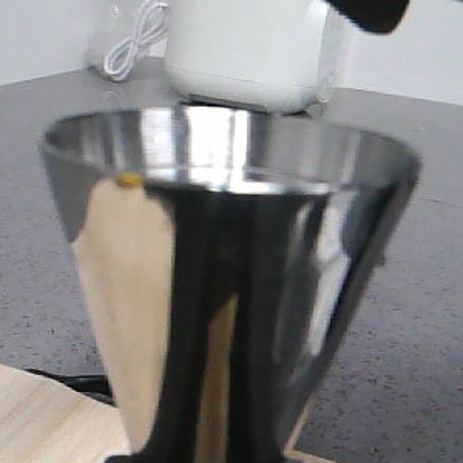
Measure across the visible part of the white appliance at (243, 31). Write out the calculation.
Actual size ≈ 21.8 cm
Edges: (168, 21), (341, 46)
Apparent size = √((341 − 168)² + (46 − 21)²) = 175 px
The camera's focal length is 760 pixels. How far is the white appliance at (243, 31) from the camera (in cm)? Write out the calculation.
Depth = focal length × actual size / apparent size = 760 × 21.8 / 175 = 94.7 cm
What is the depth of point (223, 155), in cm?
11.5
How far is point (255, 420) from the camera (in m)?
0.09
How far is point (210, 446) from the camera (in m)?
0.09
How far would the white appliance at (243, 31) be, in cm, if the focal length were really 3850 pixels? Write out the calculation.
Depth = focal length × actual size / apparent size = 3850 × 21.8 / 175 = 479.6 cm
